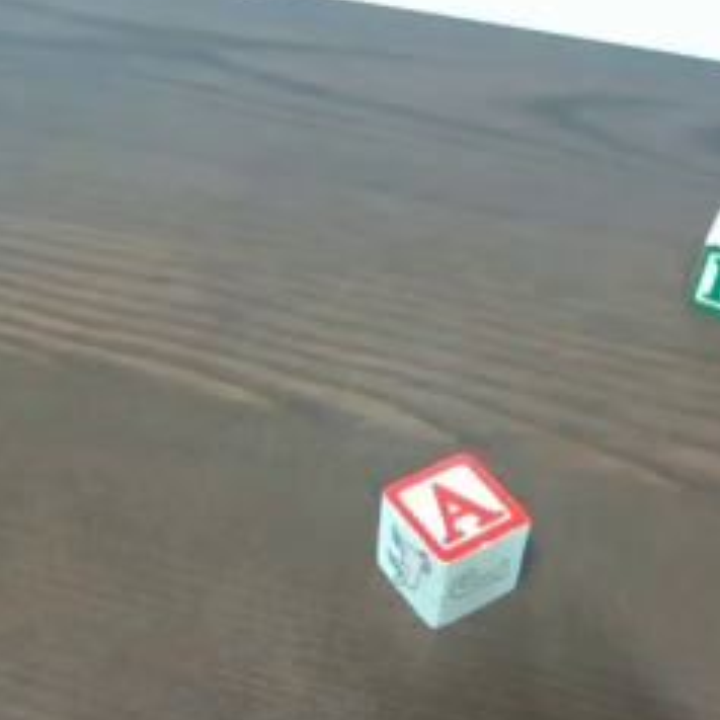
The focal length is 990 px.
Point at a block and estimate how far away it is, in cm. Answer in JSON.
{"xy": [451, 511], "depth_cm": 26.3}
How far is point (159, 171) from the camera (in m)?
0.43
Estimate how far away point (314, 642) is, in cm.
26.6
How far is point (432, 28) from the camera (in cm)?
57.0
